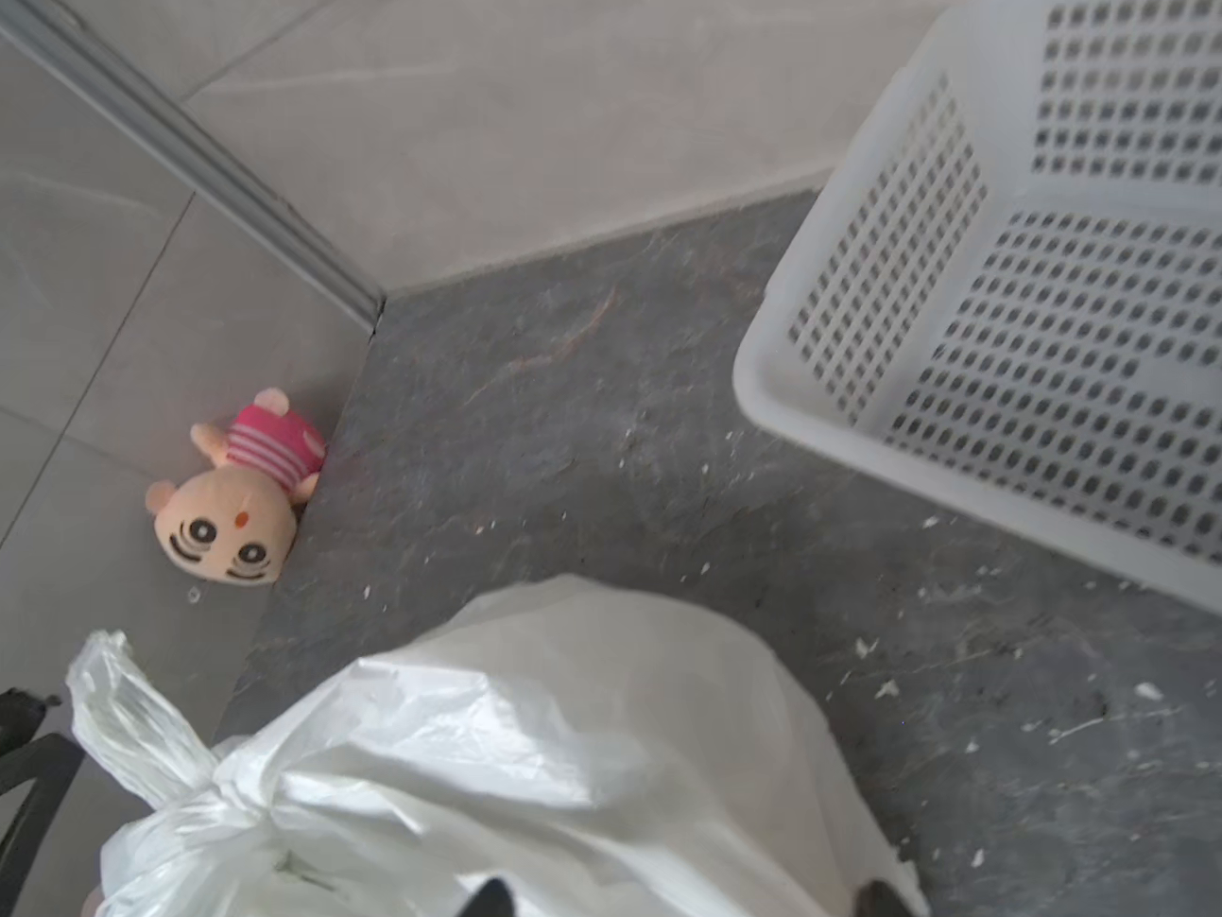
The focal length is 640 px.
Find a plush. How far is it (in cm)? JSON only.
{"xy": [224, 517], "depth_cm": 59.5}
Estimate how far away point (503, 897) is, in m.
0.09
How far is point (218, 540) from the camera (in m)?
0.59
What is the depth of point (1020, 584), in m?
0.32
